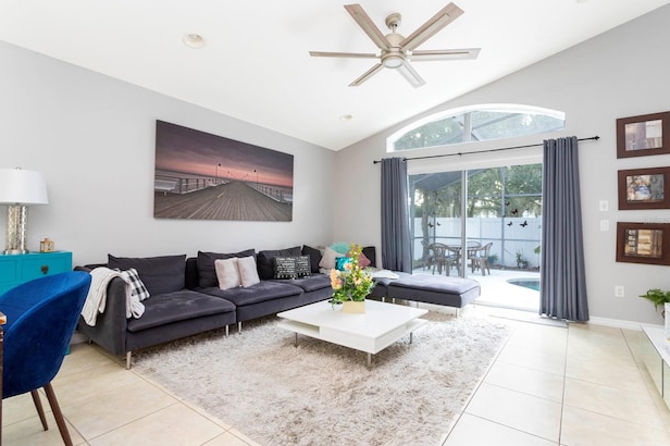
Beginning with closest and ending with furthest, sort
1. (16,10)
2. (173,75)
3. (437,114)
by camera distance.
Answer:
1. (16,10)
2. (173,75)
3. (437,114)

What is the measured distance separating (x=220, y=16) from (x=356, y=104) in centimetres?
231

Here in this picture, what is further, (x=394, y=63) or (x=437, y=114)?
(x=437, y=114)

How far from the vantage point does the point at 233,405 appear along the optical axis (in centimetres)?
213

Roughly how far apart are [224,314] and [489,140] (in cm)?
424

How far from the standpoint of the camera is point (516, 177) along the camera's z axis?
4.69 metres

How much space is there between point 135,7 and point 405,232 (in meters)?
4.38

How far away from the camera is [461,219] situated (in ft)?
17.0

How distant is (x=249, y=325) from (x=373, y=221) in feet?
9.77

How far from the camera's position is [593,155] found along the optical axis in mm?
4056

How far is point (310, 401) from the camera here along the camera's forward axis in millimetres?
2176

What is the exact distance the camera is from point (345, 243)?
592 centimetres

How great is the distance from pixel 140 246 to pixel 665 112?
5.96m

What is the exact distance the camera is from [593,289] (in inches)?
160

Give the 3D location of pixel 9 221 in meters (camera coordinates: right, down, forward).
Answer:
(-2.66, -0.01, 2.69)

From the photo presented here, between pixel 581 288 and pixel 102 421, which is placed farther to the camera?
pixel 581 288

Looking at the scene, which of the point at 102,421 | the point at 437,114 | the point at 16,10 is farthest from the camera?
the point at 437,114

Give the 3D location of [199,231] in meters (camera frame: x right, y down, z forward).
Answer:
(-1.73, 0.10, 4.24)

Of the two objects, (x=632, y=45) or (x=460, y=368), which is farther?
(x=632, y=45)

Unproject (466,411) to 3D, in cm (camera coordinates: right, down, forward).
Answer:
(82, 118, 209)

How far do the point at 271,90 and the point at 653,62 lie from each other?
4.40 meters

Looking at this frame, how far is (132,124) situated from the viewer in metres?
3.57

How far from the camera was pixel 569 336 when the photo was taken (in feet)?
11.7
